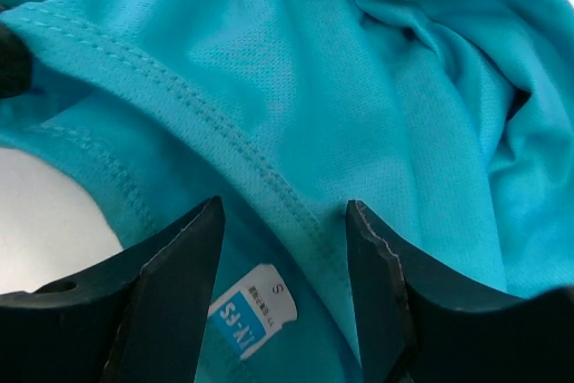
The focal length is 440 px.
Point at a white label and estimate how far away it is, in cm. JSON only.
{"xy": [253, 311], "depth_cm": 15.3}
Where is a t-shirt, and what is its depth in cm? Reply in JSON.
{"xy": [290, 52], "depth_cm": 16.3}
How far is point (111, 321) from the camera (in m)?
0.07
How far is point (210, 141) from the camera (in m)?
0.13
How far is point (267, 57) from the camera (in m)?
0.16
